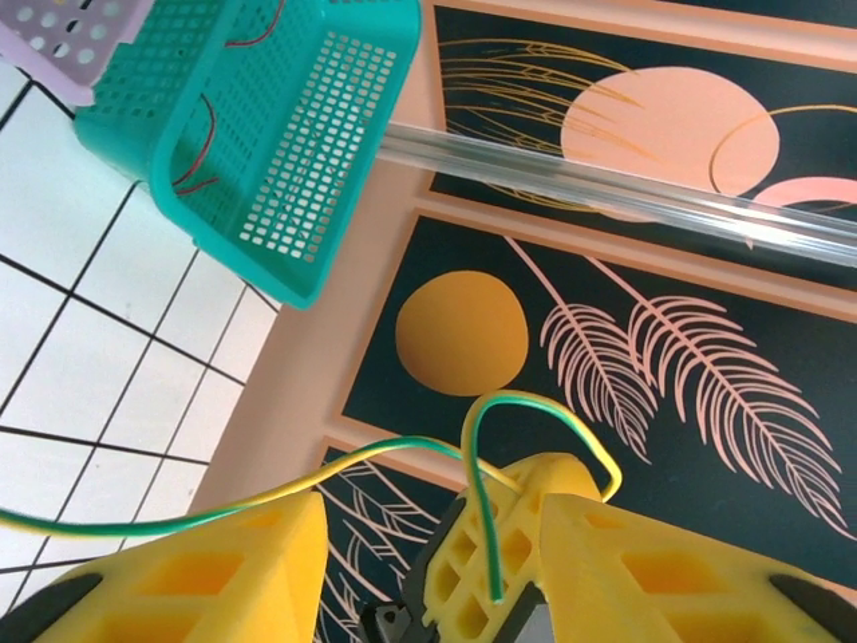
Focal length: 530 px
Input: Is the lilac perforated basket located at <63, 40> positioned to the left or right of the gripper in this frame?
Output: Left
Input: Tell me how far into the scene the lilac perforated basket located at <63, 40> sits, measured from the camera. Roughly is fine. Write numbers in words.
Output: Two hundred sixty-nine millimetres
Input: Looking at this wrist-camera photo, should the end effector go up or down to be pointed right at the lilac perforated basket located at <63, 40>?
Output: Up
